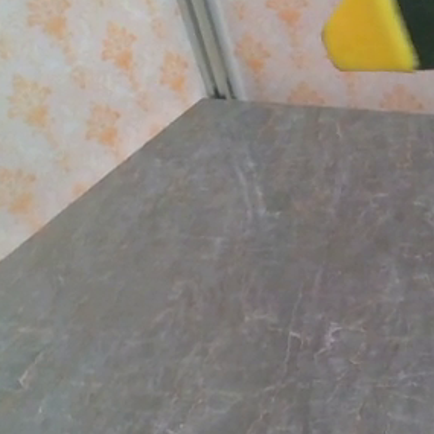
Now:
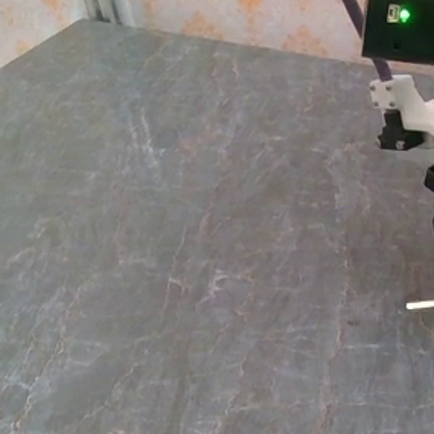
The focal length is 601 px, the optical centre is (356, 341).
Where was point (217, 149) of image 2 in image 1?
[326, 209]
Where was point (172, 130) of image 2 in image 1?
[286, 194]
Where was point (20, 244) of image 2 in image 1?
[161, 306]
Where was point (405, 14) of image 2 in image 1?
moved
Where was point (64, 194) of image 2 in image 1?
[196, 259]
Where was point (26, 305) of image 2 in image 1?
[169, 360]
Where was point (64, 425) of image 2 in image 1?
out of view
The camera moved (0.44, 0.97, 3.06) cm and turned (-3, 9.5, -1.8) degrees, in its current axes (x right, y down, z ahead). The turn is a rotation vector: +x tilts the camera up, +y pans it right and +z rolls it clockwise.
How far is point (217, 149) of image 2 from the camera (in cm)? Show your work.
Match in image 1: (326, 209)
Lens distortion: small
With the camera's turn undone = (326, 209) rotated by (3, -9.5, 1.8) degrees = (228, 170)
Parallax in y = 170 - 149 = 21 px
Pixels from centre = 170 - 341 = -171 px
Depth = (focal length * move down - pixels from centre * move ahead) / parallax = (601 * 0.97 - (-171) * 3.06) / 21 = (582.97 - (-523.26)) / 21 = 1106.23 / 21 = 52.7 cm
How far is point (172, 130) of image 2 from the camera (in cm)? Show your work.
Match in image 1: (286, 194)
Lens distortion: small
With the camera's turn undone = (286, 194) rotated by (3, -9.5, 1.8) degrees = (186, 151)
Parallax in y = 151 - 130 = 21 px
Pixels from centre = 151 - 341 = -190 px
Depth = (focal length * move down - pixels from centre * move ahead) / parallax = (601 * 0.97 - (-190) * 3.06) / 21 = (582.97 - (-581.4)) / 21 = 1164.37 / 21 = 55.4 cm
